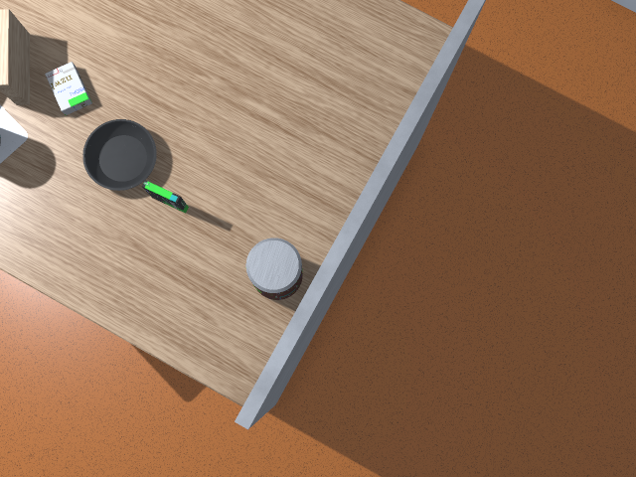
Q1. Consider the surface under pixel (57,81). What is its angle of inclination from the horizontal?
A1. approx. 0°

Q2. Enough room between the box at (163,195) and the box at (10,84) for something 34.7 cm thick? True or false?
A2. false

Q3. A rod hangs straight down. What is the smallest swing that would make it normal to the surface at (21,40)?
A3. approx. 90°

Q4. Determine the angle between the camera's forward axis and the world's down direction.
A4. approx. 10°

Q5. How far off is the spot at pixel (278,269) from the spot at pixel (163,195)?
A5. approx. 19.9 cm

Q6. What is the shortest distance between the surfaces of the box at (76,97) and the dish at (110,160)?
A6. approx. 4.6 cm

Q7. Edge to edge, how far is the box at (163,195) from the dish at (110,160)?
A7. approx. 1.7 cm

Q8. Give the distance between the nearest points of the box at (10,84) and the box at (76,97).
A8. approx. 2.9 cm

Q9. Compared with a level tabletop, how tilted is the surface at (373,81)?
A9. approx. 0°

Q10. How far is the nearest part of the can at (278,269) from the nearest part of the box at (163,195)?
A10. approx. 12.7 cm

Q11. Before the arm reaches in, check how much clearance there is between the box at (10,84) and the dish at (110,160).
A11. approx. 11.3 cm

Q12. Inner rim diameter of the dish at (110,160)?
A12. approx. 10.2 cm

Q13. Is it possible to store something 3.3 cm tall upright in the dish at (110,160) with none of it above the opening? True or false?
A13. false

